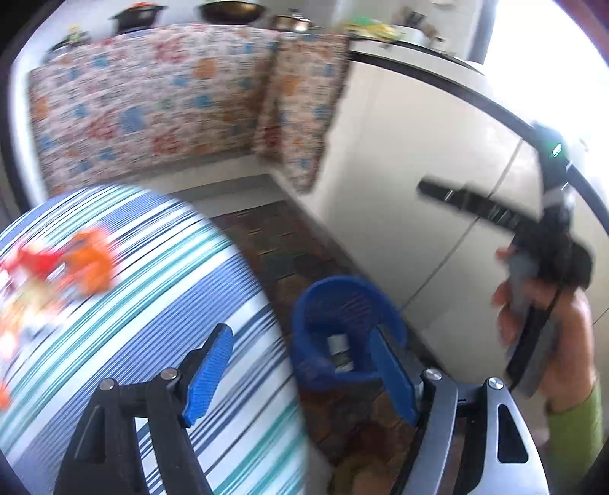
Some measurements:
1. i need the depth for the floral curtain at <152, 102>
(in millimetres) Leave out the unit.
530
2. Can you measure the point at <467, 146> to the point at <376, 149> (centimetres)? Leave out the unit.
27.4
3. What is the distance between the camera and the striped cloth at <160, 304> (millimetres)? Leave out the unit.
193
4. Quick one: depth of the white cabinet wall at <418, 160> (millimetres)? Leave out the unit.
495
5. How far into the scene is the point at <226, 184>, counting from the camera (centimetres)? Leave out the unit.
103.6
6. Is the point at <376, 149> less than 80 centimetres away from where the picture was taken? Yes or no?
yes
